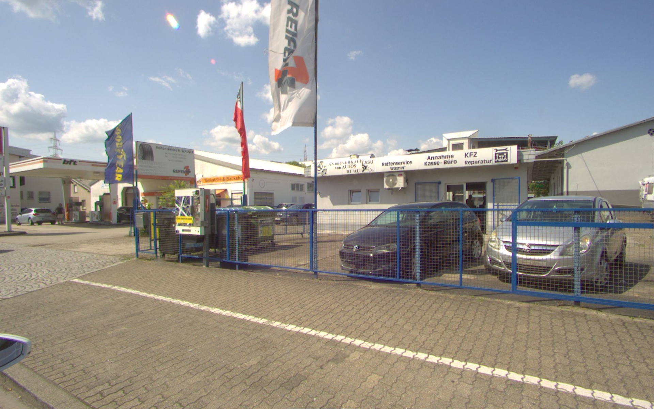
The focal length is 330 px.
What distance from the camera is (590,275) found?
493 centimetres

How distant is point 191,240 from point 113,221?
82.3 feet

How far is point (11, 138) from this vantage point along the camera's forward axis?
2019 cm

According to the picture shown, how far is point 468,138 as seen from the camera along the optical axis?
72567mm

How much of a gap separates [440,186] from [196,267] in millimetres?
10350

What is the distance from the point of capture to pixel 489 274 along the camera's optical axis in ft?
21.3

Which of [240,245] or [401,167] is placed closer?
[240,245]

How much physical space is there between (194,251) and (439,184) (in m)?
9.98

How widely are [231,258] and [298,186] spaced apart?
2937 centimetres

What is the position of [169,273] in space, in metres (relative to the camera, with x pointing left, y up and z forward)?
(3.33, -1.26, 7.03)

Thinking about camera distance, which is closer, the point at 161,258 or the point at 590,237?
the point at 590,237

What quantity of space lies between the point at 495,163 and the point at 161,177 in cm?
1153

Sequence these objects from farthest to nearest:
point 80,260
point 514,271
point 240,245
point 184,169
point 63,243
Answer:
point 63,243 → point 184,169 → point 80,260 → point 240,245 → point 514,271

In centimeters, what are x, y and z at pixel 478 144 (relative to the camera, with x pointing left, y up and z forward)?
(-3334, 1410, 7401)

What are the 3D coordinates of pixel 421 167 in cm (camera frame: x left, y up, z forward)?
(-392, 171, 1390)

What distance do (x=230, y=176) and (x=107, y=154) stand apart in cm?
1487

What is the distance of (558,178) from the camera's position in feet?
122

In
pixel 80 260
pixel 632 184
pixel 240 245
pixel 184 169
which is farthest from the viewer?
pixel 632 184

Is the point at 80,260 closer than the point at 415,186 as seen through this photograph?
Yes

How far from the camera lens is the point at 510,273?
211 inches

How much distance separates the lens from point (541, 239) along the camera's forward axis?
16.6 ft

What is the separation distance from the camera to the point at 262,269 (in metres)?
7.82

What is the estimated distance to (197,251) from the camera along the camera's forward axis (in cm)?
954
